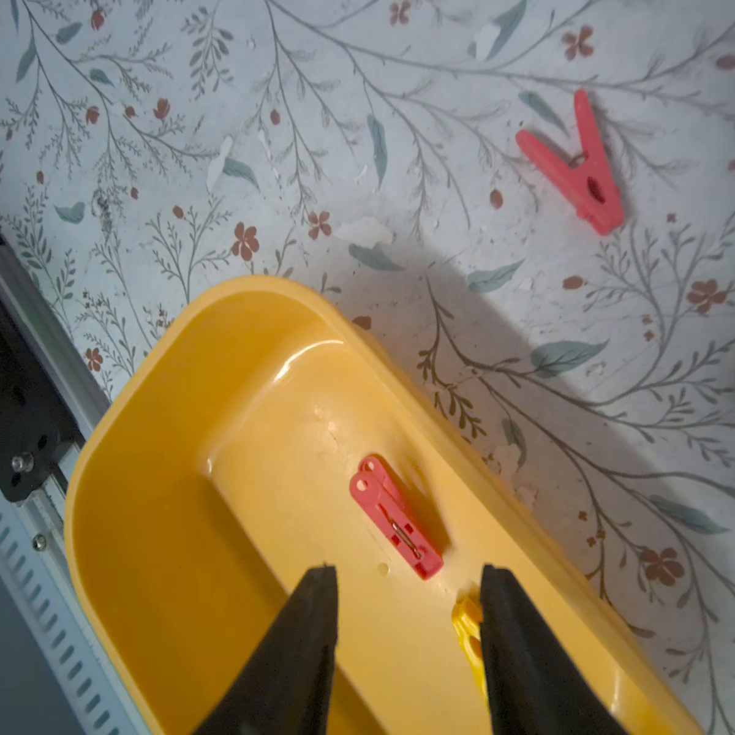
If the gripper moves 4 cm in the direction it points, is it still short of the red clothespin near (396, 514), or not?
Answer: Yep.
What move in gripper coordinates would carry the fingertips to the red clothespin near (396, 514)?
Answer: 0.6 cm left, 5.4 cm down, 7.6 cm forward.
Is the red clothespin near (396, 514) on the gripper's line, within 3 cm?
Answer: Nope.
